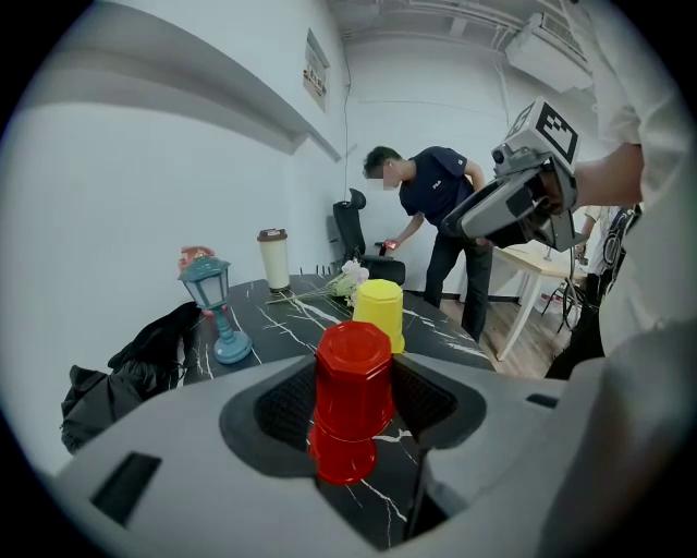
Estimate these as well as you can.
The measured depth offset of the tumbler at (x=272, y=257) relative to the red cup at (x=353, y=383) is thirty-six centimetres.
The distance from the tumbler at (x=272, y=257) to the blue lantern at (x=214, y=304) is twenty-six centimetres.
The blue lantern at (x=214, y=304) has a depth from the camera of twenty-one centimetres.
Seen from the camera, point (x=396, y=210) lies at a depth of one hundred fifty-four centimetres.
